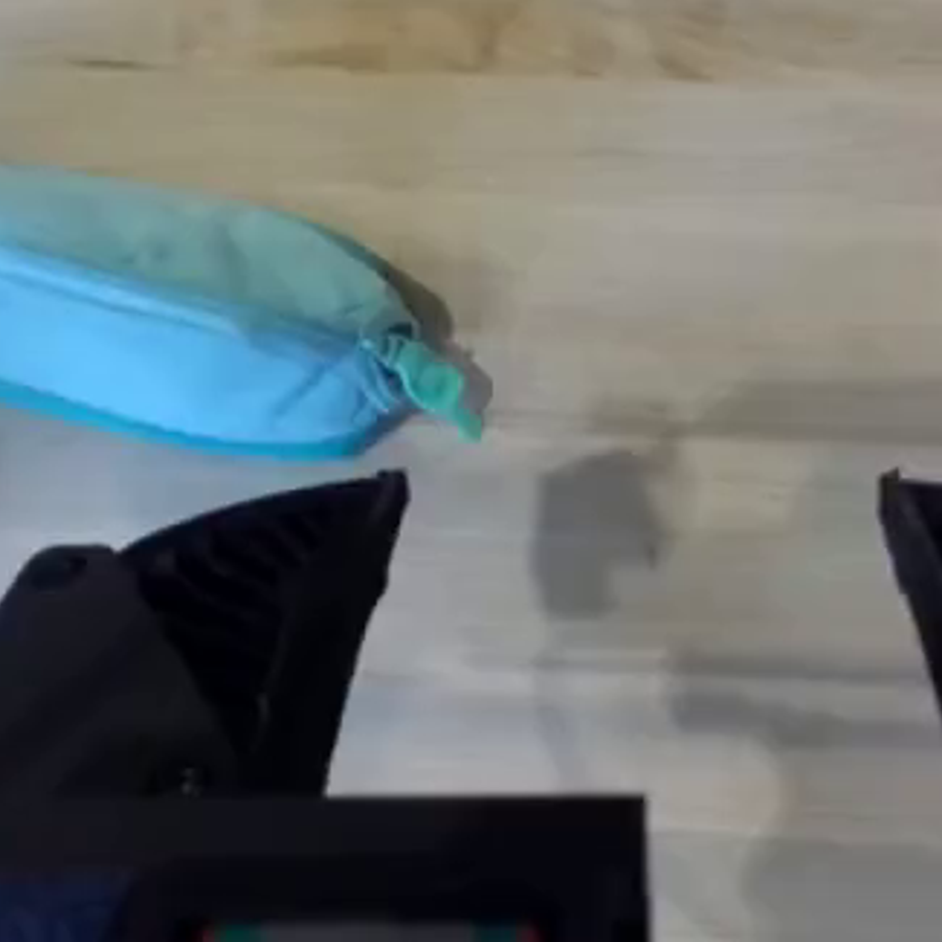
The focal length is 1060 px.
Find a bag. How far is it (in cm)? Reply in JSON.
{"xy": [73, 308], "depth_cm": 32.0}
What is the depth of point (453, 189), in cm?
40.6
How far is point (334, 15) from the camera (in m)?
0.412
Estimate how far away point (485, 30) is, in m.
0.409
